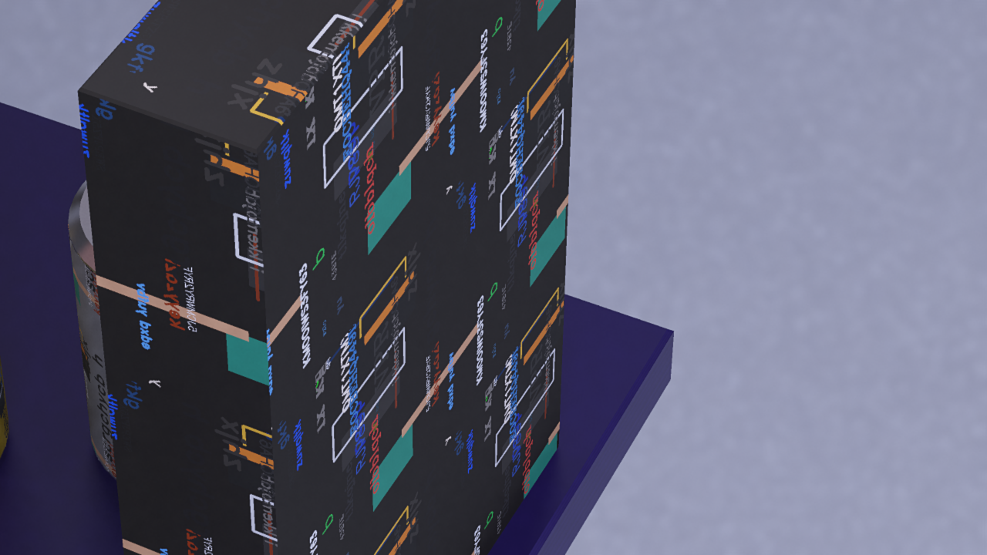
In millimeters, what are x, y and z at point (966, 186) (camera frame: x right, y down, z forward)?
(363, -70, 2551)

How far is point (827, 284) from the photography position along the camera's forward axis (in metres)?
2.473

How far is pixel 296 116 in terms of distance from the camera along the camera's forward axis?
856 millimetres

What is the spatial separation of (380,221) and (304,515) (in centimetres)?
9.0

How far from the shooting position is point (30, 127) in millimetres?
1292

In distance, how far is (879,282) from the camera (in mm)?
2475

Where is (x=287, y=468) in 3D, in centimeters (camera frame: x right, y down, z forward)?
(-5.8, 5.4, 93.4)

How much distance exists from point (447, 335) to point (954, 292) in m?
1.488

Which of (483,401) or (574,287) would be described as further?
(574,287)

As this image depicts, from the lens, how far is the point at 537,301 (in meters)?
1.096

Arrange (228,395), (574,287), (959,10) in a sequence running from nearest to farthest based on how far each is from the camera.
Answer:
(228,395) < (574,287) < (959,10)

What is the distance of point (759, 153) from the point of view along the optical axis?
257.5 centimetres

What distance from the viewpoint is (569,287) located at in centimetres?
246.7

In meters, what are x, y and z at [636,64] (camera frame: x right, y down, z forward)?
(0.114, -0.170, 2.648)

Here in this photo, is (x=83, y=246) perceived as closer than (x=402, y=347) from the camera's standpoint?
No

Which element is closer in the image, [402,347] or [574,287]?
[402,347]

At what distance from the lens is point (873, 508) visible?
231.5cm

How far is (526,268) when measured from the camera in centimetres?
107.4

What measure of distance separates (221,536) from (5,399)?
8.97 inches

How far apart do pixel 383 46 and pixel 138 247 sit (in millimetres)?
85

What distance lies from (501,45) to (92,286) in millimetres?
188

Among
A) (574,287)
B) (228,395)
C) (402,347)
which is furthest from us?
(574,287)

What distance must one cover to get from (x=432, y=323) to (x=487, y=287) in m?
0.042
